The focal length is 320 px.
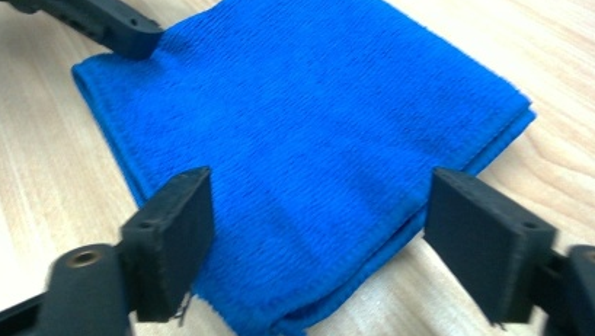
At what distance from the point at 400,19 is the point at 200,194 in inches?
4.71

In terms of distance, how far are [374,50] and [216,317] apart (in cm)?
12.5

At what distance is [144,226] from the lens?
0.205 ft

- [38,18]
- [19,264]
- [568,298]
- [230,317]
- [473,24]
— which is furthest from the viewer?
[38,18]

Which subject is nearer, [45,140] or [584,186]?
[584,186]

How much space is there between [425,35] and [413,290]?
0.104m

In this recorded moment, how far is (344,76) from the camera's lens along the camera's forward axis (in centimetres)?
13.8

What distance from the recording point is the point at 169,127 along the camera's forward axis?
0.450ft

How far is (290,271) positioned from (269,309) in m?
0.013

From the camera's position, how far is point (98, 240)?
0.127 meters

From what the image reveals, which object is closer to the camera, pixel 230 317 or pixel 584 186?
pixel 230 317

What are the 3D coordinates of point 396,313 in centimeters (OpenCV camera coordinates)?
(3.4, 5.0, 11.0)

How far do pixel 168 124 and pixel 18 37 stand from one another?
14.7 centimetres

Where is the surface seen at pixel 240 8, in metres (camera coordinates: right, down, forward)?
(-0.029, -0.081, 0.158)

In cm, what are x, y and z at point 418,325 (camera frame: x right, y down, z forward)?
(4.1, 5.3, 10.8)

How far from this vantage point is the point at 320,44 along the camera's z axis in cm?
14.6

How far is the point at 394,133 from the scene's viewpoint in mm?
124

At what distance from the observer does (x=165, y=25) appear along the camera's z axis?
19.5 centimetres

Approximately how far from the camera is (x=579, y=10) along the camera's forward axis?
18.4cm

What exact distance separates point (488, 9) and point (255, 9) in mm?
140

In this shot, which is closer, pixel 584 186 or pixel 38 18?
pixel 584 186

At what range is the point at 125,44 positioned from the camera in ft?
0.471

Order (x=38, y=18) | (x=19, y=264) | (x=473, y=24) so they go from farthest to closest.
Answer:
(x=38, y=18) > (x=473, y=24) > (x=19, y=264)
